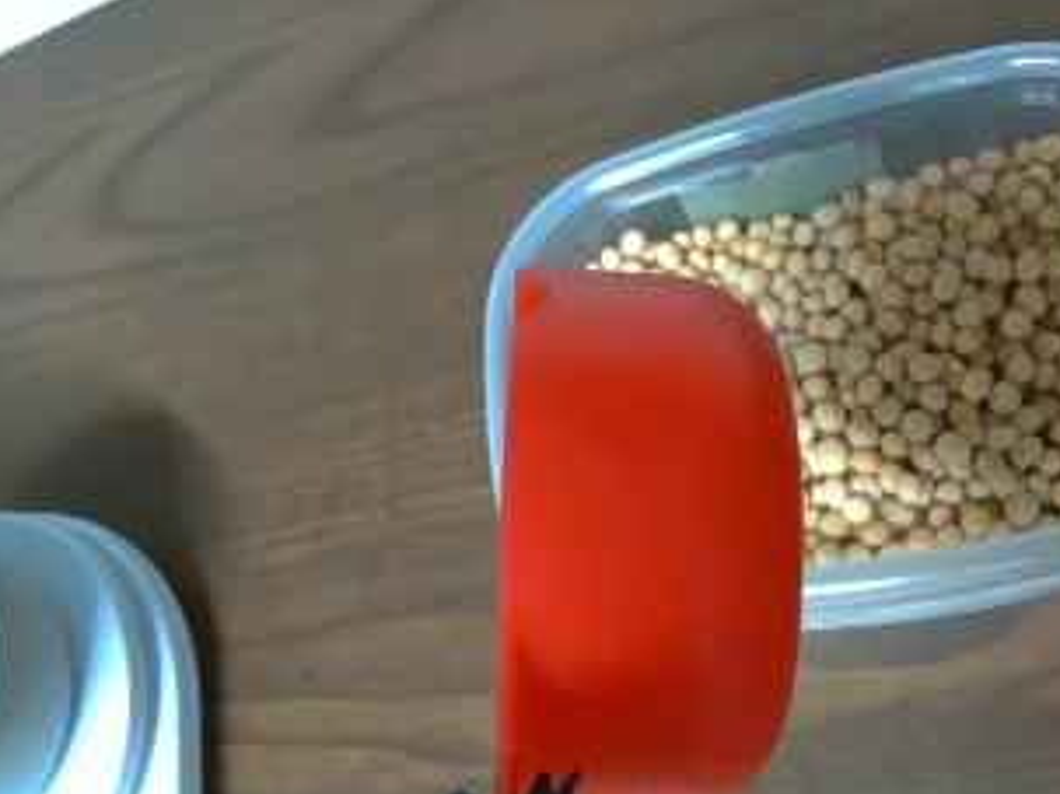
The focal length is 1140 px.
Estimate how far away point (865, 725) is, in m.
0.288
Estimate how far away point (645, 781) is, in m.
0.105
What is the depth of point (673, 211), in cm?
28.2
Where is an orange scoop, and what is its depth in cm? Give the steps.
Pixel: (648, 617)
Edge pixels: (500, 572), (797, 580)
Apparent size = √((797 - 500)² + (580 - 572)²) = 297 px
Real size ≈ 2.8 cm
Depth = focal length × real size / apparent size = 1140 × 2.8 / 297 = 10.7 cm
